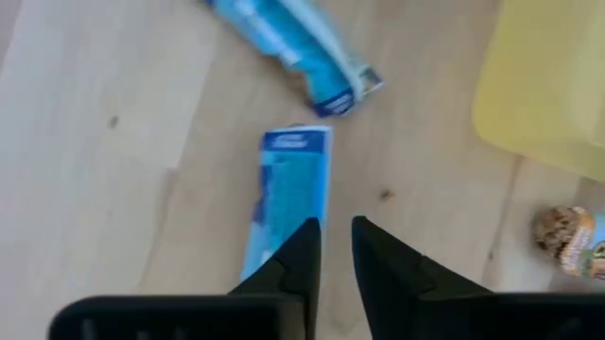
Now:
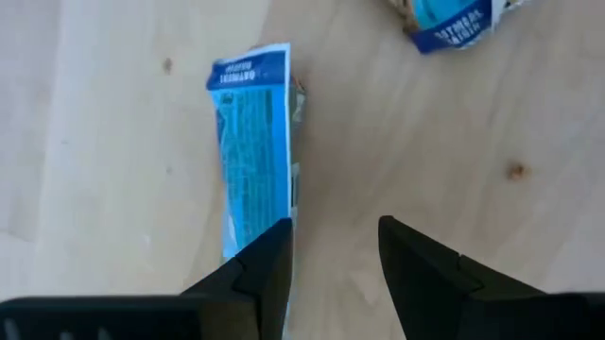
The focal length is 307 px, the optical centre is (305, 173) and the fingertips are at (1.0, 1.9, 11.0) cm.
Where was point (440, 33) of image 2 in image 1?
[328, 106]
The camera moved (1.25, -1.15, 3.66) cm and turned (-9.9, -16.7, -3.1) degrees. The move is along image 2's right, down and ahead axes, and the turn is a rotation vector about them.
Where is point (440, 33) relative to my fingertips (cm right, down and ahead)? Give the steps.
Same point in image 1: (328, 106)
Lens distortion: small, but the parallax is too slight for a reliable depth
Depth by eye ≈ 10.2 cm
Right of the camera = (x − centre x) × depth ÷ focal length = (440 − 305) × 10.2 ÷ 307 = 4.5 cm
Down from the camera = (y − centre y) × depth ÷ focal length = (33 − 173) × 10.2 ÷ 307 = -4.7 cm
From the fingertips = (right, down, depth) − fingertips = (4.5, -4.7, 10.2) − (1.0, 1.9, 11.0) = (3.5, -6.6, -0.8) cm
Between the fingers? no
